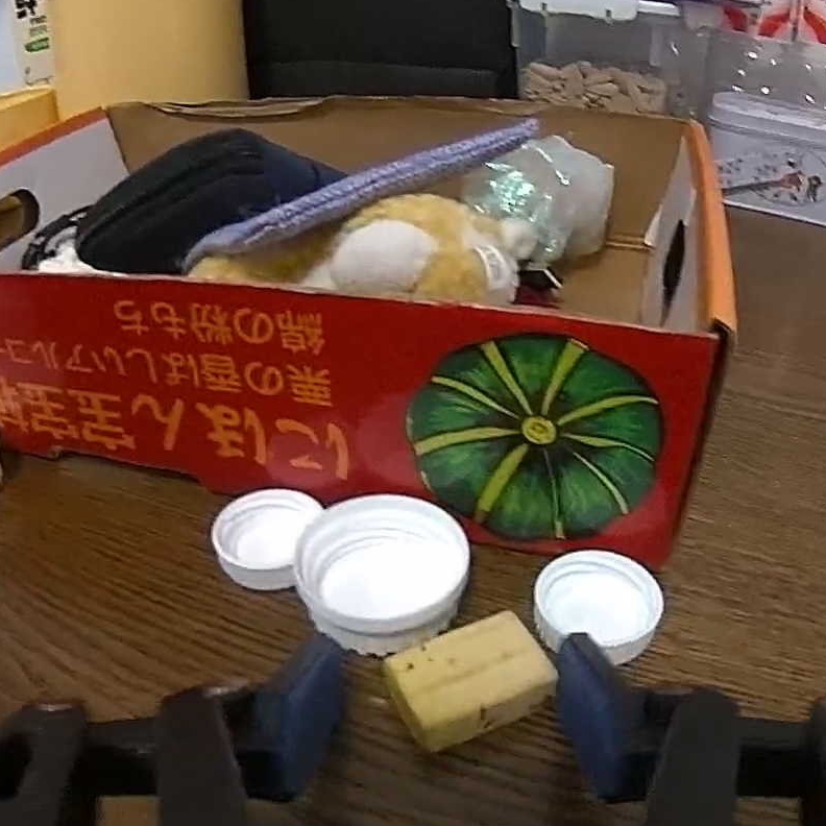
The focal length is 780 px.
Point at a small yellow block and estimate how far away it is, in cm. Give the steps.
Location: (469, 679)
Edges: (398, 714), (543, 649)
Size in pixels = √((543 − 398)² + (714 − 649)²) = 159 px
Physical size ≈ 3.3 cm
Depth = focal length × physical size / size in pixels = 780 × 3.3 / 159 = 16.2 cm
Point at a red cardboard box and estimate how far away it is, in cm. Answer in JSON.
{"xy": [261, 387], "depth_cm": 18.7}
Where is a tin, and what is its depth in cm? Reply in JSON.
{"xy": [793, 173], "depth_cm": 41.5}
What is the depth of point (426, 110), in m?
0.349
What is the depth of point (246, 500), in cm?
20.2
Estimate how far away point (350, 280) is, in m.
0.181
